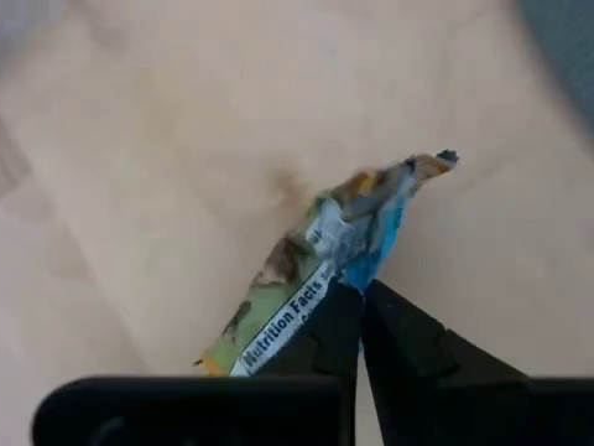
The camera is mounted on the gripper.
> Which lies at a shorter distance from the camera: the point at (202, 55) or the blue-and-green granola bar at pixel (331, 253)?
The blue-and-green granola bar at pixel (331, 253)
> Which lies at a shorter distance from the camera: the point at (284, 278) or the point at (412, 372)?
The point at (412, 372)
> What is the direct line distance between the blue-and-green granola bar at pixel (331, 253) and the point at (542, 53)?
9 centimeters
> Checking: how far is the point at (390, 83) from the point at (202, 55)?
6 centimeters
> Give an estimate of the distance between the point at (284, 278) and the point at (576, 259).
9 centimeters
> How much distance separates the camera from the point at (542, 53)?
12 centimeters
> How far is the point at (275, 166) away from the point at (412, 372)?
8 centimeters
